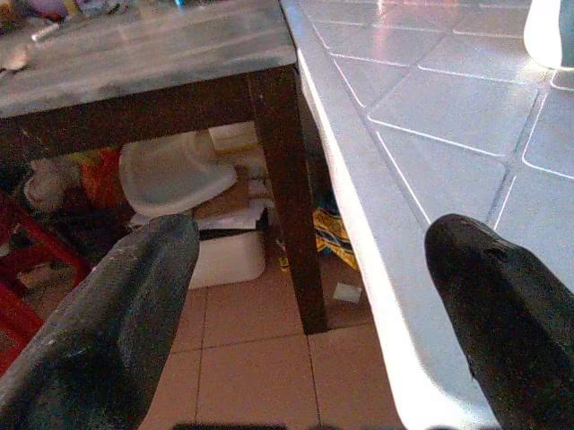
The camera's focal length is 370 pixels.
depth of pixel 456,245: 0.088 m
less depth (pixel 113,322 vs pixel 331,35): pixel 113,322
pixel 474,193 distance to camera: 0.194 m
